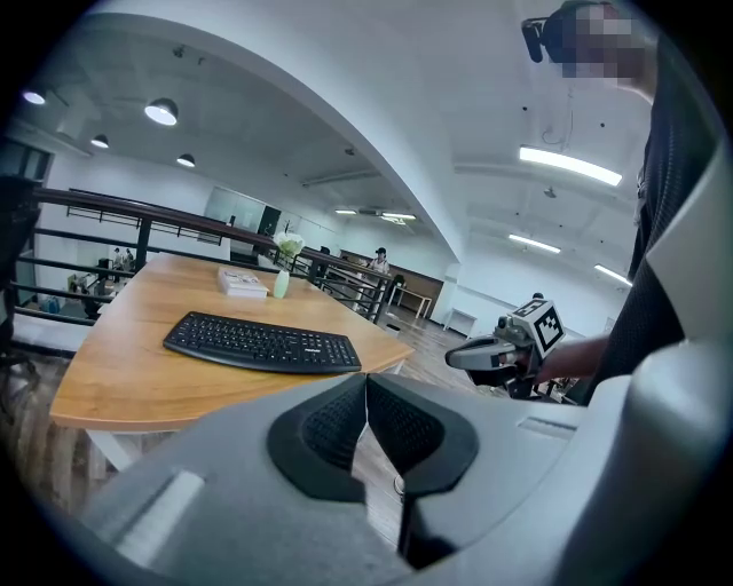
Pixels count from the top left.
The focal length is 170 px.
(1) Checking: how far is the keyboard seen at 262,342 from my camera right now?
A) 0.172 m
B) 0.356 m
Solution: B
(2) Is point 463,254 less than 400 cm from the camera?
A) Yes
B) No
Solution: B
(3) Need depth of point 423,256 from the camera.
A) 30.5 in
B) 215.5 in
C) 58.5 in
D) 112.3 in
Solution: B
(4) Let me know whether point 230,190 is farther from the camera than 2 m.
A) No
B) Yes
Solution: B
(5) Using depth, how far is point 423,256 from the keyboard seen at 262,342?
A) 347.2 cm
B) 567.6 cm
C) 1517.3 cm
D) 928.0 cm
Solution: B
